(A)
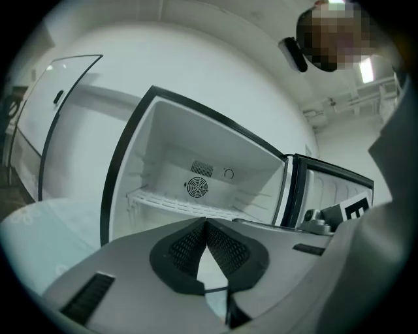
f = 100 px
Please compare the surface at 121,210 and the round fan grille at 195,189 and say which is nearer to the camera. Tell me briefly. The surface at 121,210.
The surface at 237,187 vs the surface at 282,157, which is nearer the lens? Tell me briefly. The surface at 282,157 sits closer.
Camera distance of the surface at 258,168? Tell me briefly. About 12.4 in.
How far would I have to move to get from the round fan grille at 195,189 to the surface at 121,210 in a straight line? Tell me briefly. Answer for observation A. I'd say 9.8 in.
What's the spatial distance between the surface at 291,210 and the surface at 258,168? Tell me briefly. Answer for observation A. Roughly 6.5 in in a straight line.
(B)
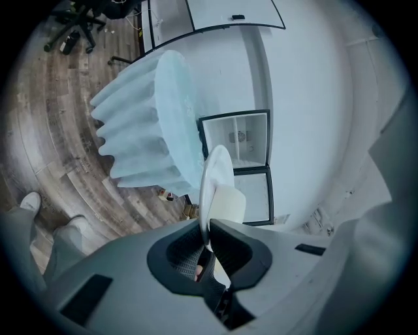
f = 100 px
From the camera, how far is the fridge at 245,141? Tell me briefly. 31.4 in or so.
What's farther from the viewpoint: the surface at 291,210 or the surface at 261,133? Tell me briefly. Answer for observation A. Looks like the surface at 261,133.
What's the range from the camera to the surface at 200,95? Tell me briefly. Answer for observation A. 18.7 in or so.
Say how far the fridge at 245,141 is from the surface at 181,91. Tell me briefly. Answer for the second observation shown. Looks like 24.1 in.
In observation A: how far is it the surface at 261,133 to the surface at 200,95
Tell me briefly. It comes to 17.5 in.
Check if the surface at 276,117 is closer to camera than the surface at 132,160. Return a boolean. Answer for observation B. False
